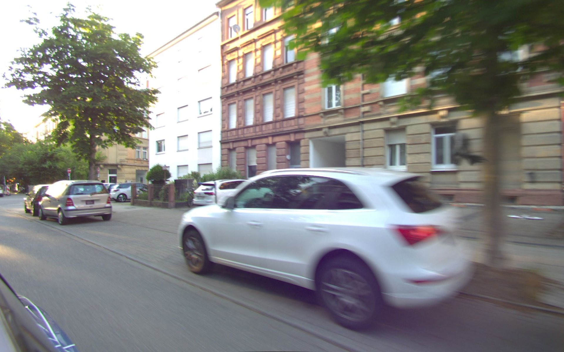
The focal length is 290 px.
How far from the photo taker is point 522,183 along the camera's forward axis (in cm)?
1132

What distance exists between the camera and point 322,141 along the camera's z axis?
63.8ft

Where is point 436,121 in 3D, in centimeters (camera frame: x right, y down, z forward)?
(720, -236, 1325)

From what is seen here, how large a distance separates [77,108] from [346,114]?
14.0 meters

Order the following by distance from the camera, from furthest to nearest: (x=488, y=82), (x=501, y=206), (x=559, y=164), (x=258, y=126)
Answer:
1. (x=258, y=126)
2. (x=559, y=164)
3. (x=501, y=206)
4. (x=488, y=82)

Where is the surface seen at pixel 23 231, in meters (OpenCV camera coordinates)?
(-8.08, 1.73, 9.30)

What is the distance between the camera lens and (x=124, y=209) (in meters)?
16.5

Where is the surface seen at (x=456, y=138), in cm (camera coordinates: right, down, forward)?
(791, -155, 1293)

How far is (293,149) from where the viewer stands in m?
19.7

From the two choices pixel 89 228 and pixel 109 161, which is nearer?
pixel 89 228

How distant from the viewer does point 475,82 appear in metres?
3.89

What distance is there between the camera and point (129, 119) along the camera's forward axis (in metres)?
16.1

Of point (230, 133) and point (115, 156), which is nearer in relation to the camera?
point (230, 133)

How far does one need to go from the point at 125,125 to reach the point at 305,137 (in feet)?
34.2

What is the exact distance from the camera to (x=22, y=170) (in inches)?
1542

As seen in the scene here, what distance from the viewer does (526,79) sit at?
3966 millimetres

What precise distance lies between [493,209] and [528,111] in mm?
10066

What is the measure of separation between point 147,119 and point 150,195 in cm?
426

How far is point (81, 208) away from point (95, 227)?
1239mm

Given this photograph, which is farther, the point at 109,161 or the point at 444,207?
the point at 109,161

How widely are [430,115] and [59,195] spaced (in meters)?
15.5

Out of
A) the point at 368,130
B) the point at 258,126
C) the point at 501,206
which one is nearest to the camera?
the point at 501,206

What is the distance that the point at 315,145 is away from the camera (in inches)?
738
